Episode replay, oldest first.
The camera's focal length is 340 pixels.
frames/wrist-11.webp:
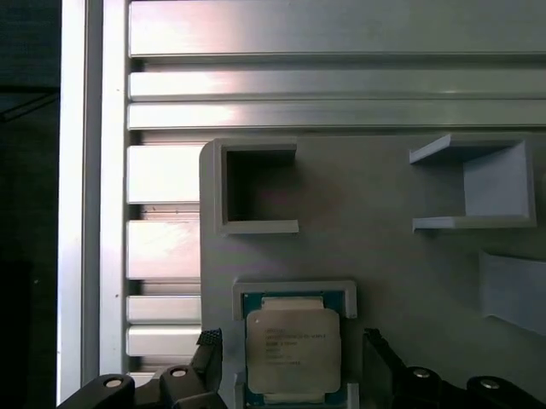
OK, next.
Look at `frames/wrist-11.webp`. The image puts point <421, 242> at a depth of 0.171 meters.
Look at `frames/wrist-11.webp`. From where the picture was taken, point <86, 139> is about 0.182 meters away.
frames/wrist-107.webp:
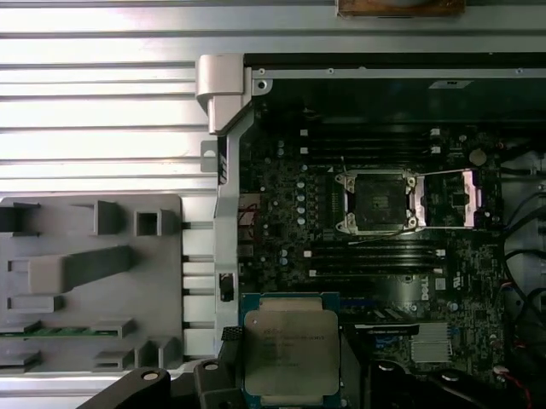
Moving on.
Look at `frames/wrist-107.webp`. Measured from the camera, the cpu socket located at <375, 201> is 0.388 meters away.
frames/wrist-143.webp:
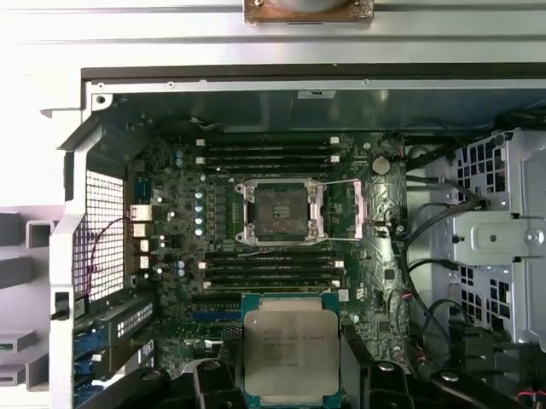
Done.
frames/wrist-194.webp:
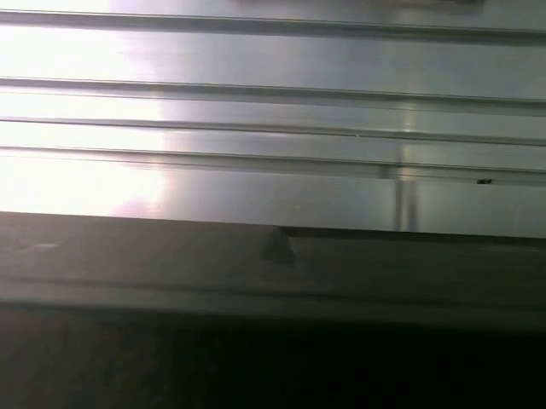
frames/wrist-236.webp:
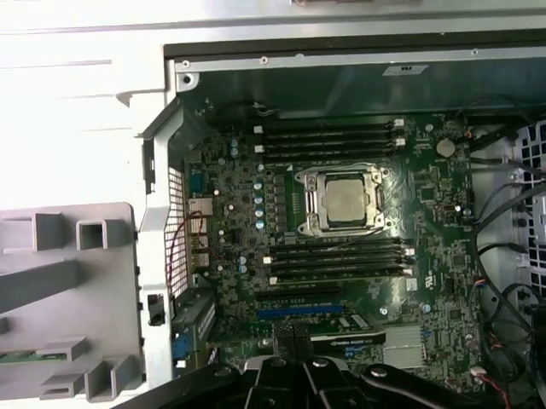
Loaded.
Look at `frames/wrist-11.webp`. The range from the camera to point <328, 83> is 0.182 meters.
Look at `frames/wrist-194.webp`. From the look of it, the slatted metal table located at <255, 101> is 0.197 meters from the camera.
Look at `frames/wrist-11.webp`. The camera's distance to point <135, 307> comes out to 0.178 meters.
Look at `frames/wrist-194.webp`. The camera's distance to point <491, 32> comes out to 0.191 meters.
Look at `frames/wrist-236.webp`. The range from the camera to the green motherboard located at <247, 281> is 0.360 meters.
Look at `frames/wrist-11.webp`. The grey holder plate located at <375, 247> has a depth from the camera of 0.171 meters.
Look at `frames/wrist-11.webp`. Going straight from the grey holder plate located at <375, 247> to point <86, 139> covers 0.164 meters.
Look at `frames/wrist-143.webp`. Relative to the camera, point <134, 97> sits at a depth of 0.249 meters.
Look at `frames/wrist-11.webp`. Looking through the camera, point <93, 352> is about 0.178 meters away.
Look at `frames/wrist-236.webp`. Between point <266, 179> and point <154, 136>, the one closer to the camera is point <154, 136>.
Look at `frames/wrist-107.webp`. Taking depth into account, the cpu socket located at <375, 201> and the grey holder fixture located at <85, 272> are 0.307 meters apart.
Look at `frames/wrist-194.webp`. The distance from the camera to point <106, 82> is 0.197 meters.
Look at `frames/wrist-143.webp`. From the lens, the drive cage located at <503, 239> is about 0.301 meters away.
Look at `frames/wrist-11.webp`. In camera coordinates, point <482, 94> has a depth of 0.181 meters.
